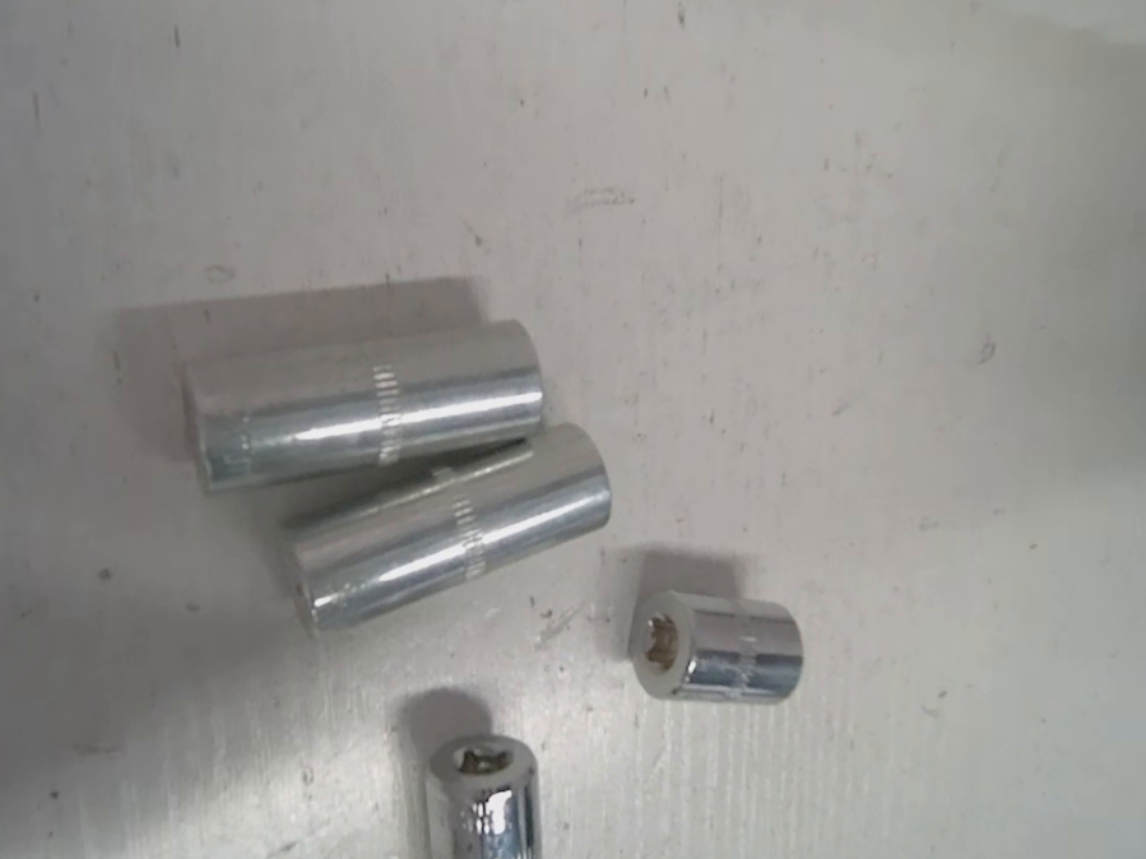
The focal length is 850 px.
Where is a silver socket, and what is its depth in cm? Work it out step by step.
Position in the image: (478, 778)
Endpoints: (430, 844), (540, 839)
Apparent span = √((540 − 430)² + (844 − 839)²) = 110 px
Real span ≈ 1.7 cm
Distance = focal length × real span / apparent span = 850 × 1.7 / 110 = 13.1 cm
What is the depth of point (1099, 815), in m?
0.23
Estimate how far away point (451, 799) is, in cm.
13.3
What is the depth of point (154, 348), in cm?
11.3
